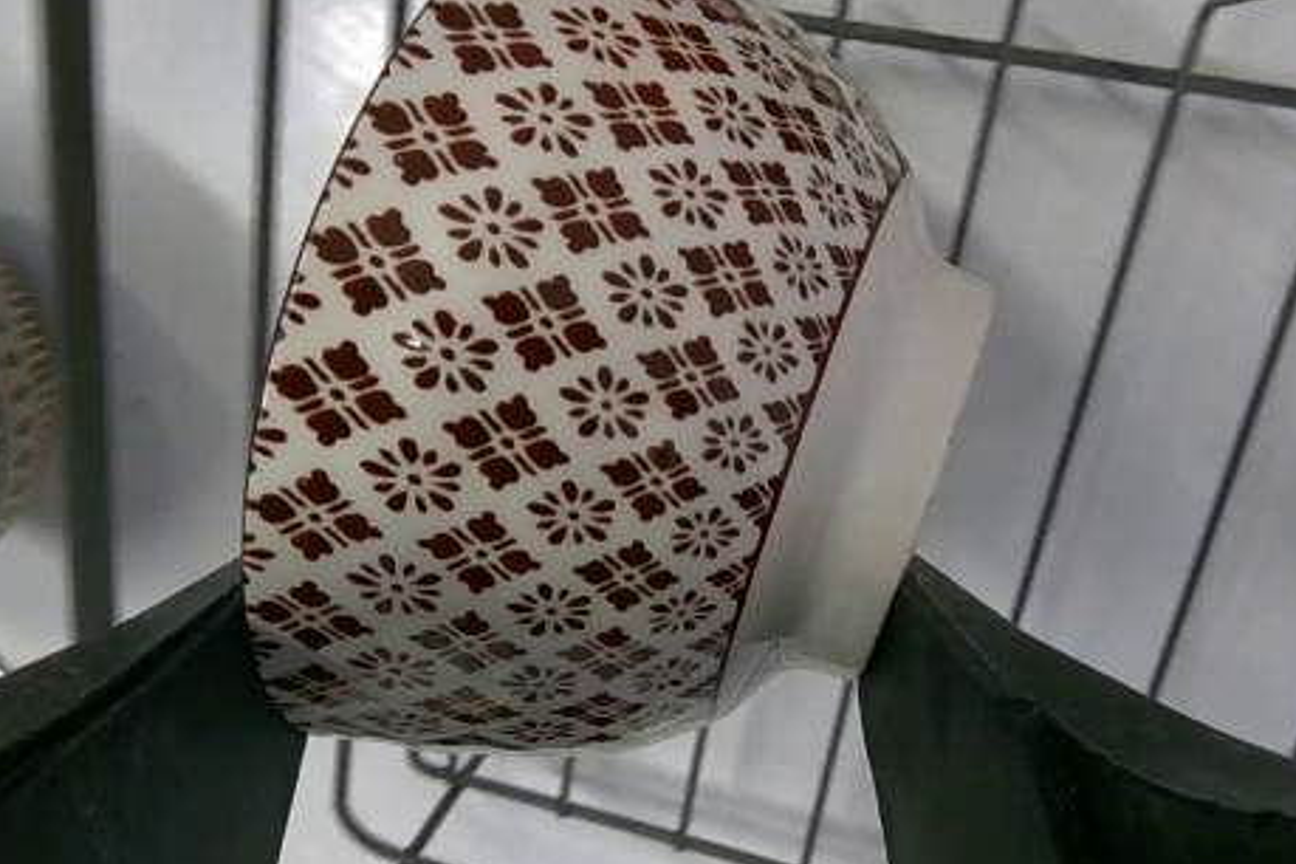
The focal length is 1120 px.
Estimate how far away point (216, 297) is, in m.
0.28
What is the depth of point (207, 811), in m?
0.11
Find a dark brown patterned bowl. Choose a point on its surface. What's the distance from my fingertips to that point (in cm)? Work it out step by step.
Where the fingertips would meet: pixel (587, 558), depth ≈ 14.9 cm
Dark brown patterned bowl: pixel (577, 427), depth ≈ 10.0 cm
Ahead = object depth - fingertip depth = 10.0 - 14.9 = -4.9 cm
Right of the fingertips ≈ 0.1 cm
Down from the fingertips ≈ -1.8 cm
Straight-line distance = √(ahead² + right² + down²) = √((-4.9)² + 0.1² + (-1.8)²) = 5.2 cm
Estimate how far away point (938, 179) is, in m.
0.23
